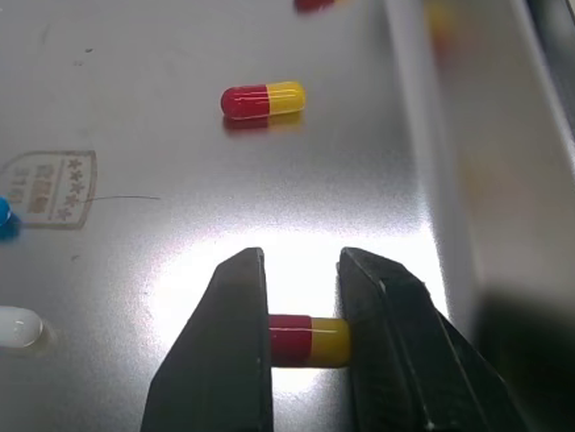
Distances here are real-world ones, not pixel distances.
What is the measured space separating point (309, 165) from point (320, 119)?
13 millimetres

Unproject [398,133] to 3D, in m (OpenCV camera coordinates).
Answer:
(0.025, -0.018, 0.117)

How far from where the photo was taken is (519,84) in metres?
0.102

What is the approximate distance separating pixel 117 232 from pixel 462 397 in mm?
73

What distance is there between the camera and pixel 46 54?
0.416 feet

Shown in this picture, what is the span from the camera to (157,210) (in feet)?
0.355

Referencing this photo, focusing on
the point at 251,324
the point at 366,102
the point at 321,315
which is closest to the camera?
the point at 251,324

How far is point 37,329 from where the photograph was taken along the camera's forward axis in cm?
9.5

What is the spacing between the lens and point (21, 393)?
90 millimetres

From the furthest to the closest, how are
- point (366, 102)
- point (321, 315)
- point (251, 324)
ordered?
point (366, 102)
point (321, 315)
point (251, 324)

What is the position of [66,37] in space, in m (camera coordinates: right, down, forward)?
(-0.057, -0.046, 0.130)

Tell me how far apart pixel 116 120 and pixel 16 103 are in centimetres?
2.6

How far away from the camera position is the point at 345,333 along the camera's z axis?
3.68 inches

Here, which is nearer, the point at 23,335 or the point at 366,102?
the point at 23,335

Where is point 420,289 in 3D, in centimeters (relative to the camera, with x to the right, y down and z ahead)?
(2.1, 1.1, 8.1)

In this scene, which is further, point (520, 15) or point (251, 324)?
point (520, 15)

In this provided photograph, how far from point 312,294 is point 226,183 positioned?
0.100ft

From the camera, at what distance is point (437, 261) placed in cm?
10.4

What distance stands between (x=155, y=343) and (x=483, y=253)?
2.50 inches

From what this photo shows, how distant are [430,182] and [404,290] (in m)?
0.037

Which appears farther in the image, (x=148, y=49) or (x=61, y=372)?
(x=148, y=49)

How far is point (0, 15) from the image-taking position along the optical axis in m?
0.133

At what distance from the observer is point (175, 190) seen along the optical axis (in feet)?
0.362
